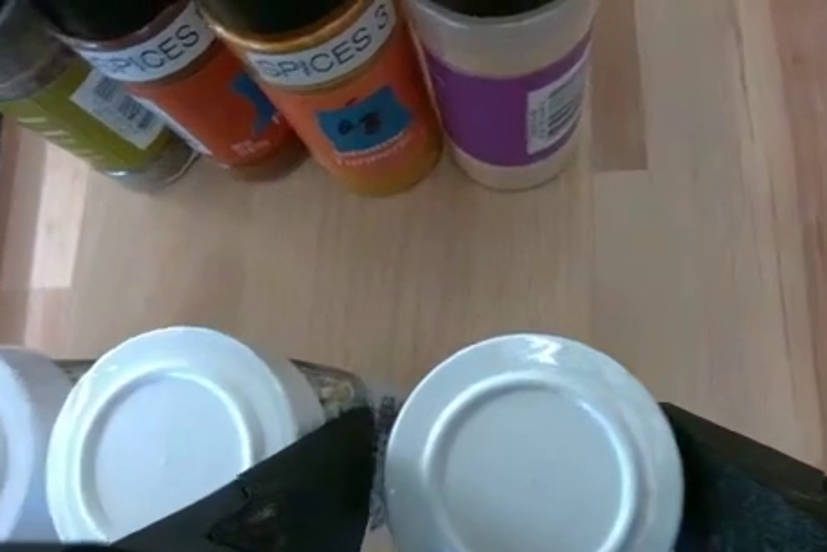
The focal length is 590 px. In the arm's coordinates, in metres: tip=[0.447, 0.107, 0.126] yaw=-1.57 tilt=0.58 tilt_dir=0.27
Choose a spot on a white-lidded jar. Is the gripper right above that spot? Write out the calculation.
White-lidded jar: at (532, 486)
Where the gripper would land: (514, 429)
Gap right in the picture ≈ 0.004 m
Gap up in the picture ≈ -0.009 m
Picture right, in the arm's axes = (cos(yaw), sin(yaw)) = (cos(-1.57), sin(-1.57)) = (0.001, -1.000)
Picture up, in the arm's axes = (-sin(yaw), cos(yaw)) = (1.000, 0.001)
Move = gap right * picture right + gap up * picture up = 0.004 * (0.001, -1.000) + (-0.009) * (1.000, 0.001) = (-0.009, -0.004) m
Target = tip + move = (0.447, 0.107) + (-0.009, -0.004) = (0.438, 0.103) m
Length of the move = sqrt((-0.009)^2 + (-0.004)^2) = 0.010 m
Lined up (within 0.02 m)? 0.010 < 0.02, so yes
